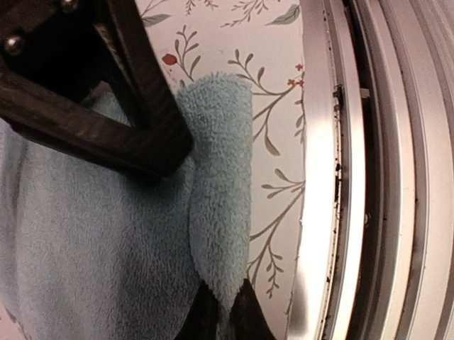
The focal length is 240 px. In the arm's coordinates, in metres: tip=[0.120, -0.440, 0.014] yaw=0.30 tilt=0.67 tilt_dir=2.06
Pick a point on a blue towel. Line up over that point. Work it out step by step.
Blue towel: at (108, 254)
Where the gripper would land: (225, 288)
Error right in the image ≈ -0.064 m
Error up in the image ≈ 0.008 m
Image right, in the arm's axes = (cos(yaw), sin(yaw)) = (cos(0.30), sin(0.30)) = (0.955, 0.296)
Image up, in the arm's axes = (-sin(yaw), cos(yaw)) = (-0.296, 0.955)
Move = error right × image right + error up × image up = -0.064 × (0.955, 0.296) + 0.008 × (-0.296, 0.955) = (-0.063, -0.011) m
Goal = tip + move = (0.120, -0.440) + (-0.063, -0.011) = (0.057, -0.451) m
Length of the move = √((-0.063)² + (-0.011)²) = 0.064 m
Lined up before the move (within 0.02 m)? 0.064 ≥ 0.02, so no
